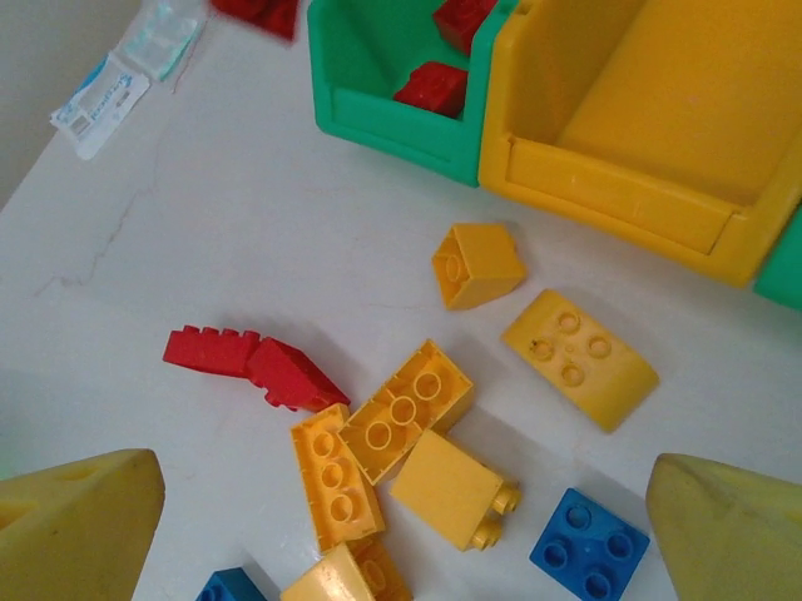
Turn this picture upside down. Is the red lego at pixel (280,368) then on the left or right of the blue brick at pixel (589,550)?
right
If a cursor that belongs on the red lego at pixel (280,368) sat on the blue brick at pixel (589,550) instead, which way would it be off, left or right?
right
If the yellow brick at pixel (589,363) were pushed to the right in the image, would it end up nearer the photo's centre?
no
Cropping away the lower part of the picture bit by bit, which of the blue brick at pixel (589,550) or the yellow brick at pixel (589,363) is the last to remain?
the yellow brick
Should someone who says the yellow brick at pixel (589,363) appears left of the gripper in the wrist camera view be corrected?
yes
